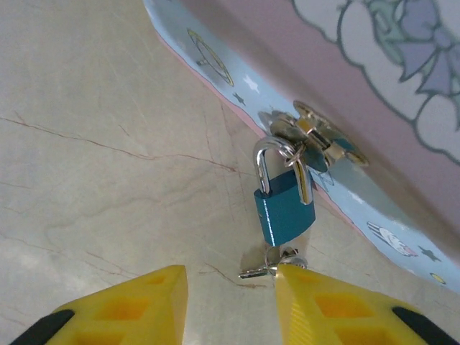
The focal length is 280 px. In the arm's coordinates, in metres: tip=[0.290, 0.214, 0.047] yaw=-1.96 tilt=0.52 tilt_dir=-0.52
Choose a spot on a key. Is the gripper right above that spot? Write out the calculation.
Key: at (270, 267)
Where the gripper would land: (225, 255)
Offset right in the picture ~ 0.021 m
Offset up in the picture ~ -0.006 m
Picture right, in the arm's axes = (cos(yaw), sin(yaw)) = (cos(-1.96), sin(-1.96)) = (-0.379, -0.925)
Picture up, in the arm's axes = (-sin(yaw), cos(yaw)) = (0.925, -0.379)
Move = offset right * picture right + offset up * picture up = 0.021 * (-0.379, -0.925) + (-0.006) * (0.925, -0.379) = (-0.014, -0.017) m
New position = tip + move = (0.290, 0.214) + (-0.014, -0.017) = (0.276, 0.197) m
Length of the move = sqrt((-0.014)**2 + (-0.017)**2) = 0.022 m
Lined up (within 0.02 m)? 0.022 >= 0.02, so no
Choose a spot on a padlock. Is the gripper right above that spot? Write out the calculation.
Padlock: at (284, 209)
Where the gripper would land: (225, 255)
Offset right in the picture ~ 0.024 m
Offset up in the picture ~ 0.022 m
Picture right, in the arm's axes = (cos(yaw), sin(yaw)) = (cos(-1.96), sin(-1.96)) = (-0.379, -0.925)
Picture up, in the arm's axes = (-sin(yaw), cos(yaw)) = (0.925, -0.379)
Move = offset right * picture right + offset up * picture up = 0.024 * (-0.379, -0.925) + 0.022 * (0.925, -0.379) = (0.011, -0.031) m
New position = tip + move = (0.290, 0.214) + (0.011, -0.031) = (0.301, 0.183) m
Length of the move = sqrt(0.011**2 + (-0.031)**2) = 0.033 m
Lined up (within 0.02 m)? 0.033 >= 0.02, so no
